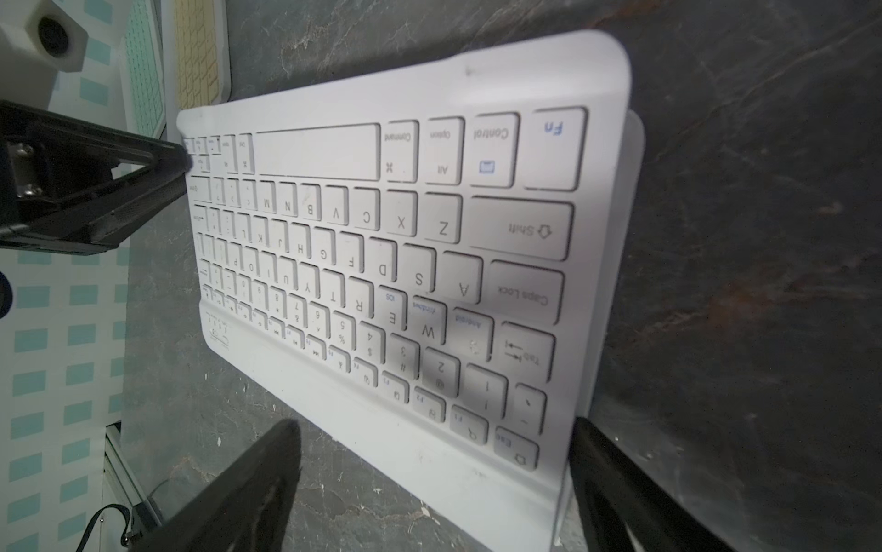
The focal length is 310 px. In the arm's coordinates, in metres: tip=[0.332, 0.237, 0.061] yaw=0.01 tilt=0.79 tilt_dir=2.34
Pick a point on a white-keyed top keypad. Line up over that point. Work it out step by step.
White-keyed top keypad: at (381, 228)
Going straight down, the gripper lands at: (463, 424)
Gap right in the image ≈ -0.027 m
Gap up in the image ≈ 0.065 m
Image right, in the arm's axes = (cos(yaw), sin(yaw)) = (cos(0.01), sin(0.01)) = (1.000, 0.010)
Image up, in the arm's axes = (-sin(yaw), cos(yaw)) = (-0.010, 1.000)
Move = gap right * image right + gap up * image up = -0.027 * (1.000, 0.010) + 0.065 * (-0.010, 1.000) = (-0.028, 0.065) m
Goal = tip + move = (0.332, 0.237) + (-0.028, 0.065) = (0.304, 0.302) m
Distance to move = sqrt((-0.028)^2 + 0.065^2) = 0.071 m
Lined up already (within 0.02 m)? 0.071 >= 0.02, so no
